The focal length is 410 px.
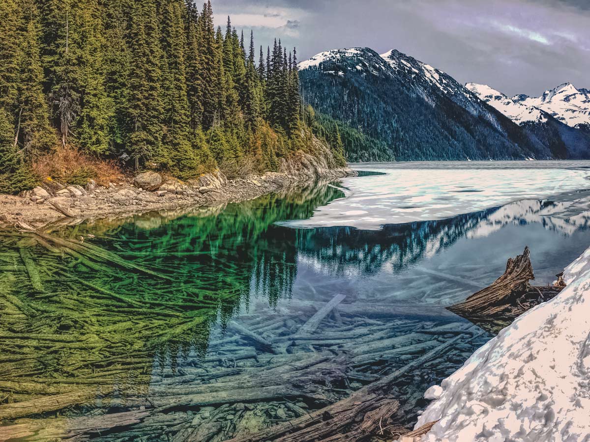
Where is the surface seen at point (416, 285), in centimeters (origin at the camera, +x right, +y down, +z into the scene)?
(403, 212, 1351)

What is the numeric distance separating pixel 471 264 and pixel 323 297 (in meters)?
7.18

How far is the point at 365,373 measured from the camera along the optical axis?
7723 millimetres

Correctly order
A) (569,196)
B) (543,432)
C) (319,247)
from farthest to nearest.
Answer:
(569,196), (319,247), (543,432)

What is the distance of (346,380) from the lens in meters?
7.48

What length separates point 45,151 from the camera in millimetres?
29500

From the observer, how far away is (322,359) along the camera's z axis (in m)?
8.30

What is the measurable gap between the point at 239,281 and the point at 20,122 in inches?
940

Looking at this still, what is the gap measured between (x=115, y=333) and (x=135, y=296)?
269cm

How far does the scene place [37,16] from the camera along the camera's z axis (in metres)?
32.5

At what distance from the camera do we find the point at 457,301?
11.9m

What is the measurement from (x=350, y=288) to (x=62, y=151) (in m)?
27.8

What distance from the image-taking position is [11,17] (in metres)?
28.4

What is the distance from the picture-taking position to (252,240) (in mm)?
21516

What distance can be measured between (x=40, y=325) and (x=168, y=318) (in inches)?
116

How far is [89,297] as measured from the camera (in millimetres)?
11922

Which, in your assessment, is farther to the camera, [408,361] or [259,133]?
[259,133]

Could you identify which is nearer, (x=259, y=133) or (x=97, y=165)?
(x=97, y=165)

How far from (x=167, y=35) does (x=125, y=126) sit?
13428mm

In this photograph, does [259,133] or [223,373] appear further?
[259,133]

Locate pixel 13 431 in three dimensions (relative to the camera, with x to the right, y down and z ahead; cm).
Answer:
(-404, 303, 586)

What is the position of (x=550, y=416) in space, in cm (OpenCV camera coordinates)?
(259, 198, 414)

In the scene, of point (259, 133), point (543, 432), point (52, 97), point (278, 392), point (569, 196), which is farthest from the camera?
point (259, 133)
